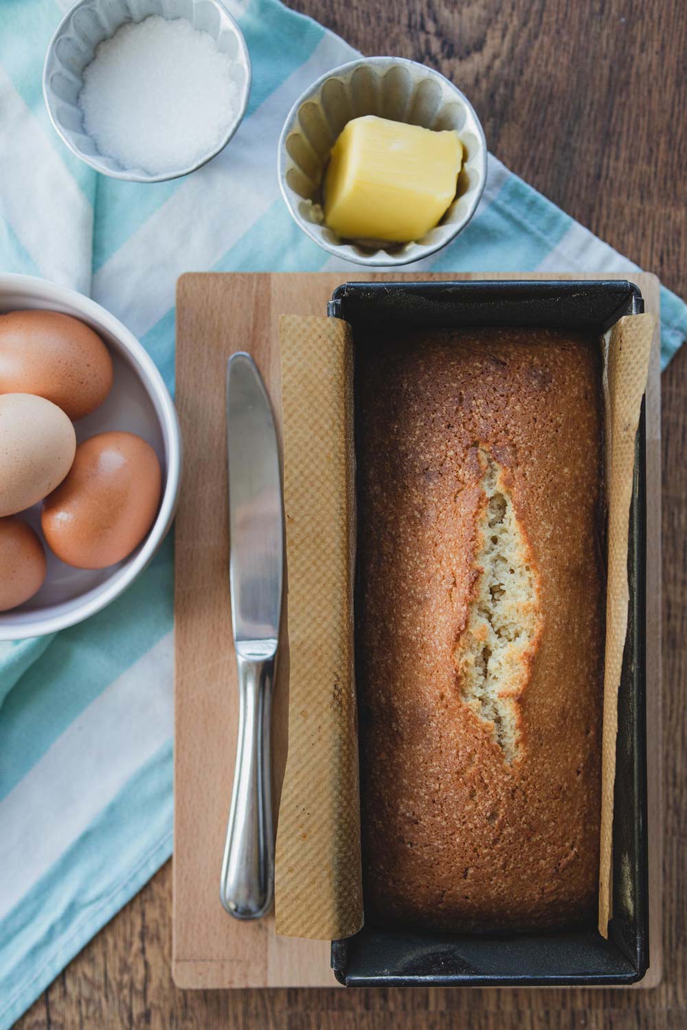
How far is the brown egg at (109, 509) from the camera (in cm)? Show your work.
Edge pixels: (101, 434), (101, 569)
True size across the view ≈ 4.8 cm
Size in the image = 569 - 434 = 135 px
Focal length ≈ 1860 px
Depth = focal length × true size / size in the image = 1860 × 4.8 / 135 = 66.1 cm
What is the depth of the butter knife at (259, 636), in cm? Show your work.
Edge pixels: (252, 358), (248, 921)
True size across the view ≈ 21.1 cm
Size in the image = √((252 - 248)² + (921 - 358)²) = 563 px
Depth = focal length × true size / size in the image = 1860 × 21.1 / 563 = 69.7 cm
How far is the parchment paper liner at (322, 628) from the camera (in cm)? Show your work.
Edge pixels: (334, 317), (326, 942)
True size across the view ≈ 21.9 cm
Size in the image = √((334 - 326)² + (942 - 317)²) = 625 px
Depth = focal length × true size / size in the image = 1860 × 21.9 / 625 = 65.2 cm
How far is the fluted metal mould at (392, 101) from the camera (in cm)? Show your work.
Edge pixels: (382, 57), (382, 268)
True size across the view ≈ 7.9 cm
Size in the image = 268 - 57 = 211 px
Depth = focal length × true size / size in the image = 1860 × 7.9 / 211 = 69.6 cm
